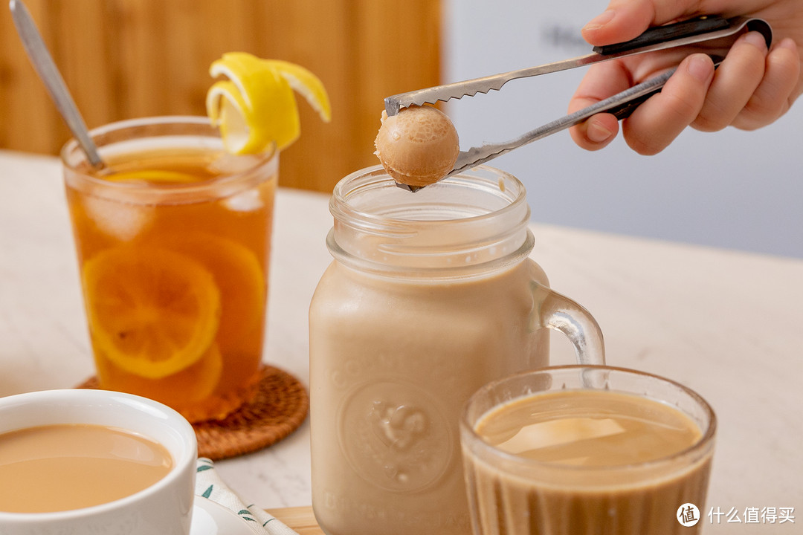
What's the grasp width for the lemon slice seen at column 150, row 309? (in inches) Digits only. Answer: 2.0
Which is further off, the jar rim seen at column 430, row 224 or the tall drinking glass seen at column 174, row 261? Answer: tall drinking glass
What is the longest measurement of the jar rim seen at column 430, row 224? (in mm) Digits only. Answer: 66
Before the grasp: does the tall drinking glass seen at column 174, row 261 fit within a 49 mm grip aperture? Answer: nope
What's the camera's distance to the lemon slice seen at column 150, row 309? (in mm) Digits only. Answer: 575
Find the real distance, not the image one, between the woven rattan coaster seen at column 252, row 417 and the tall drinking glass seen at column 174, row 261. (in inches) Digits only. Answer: 3.0
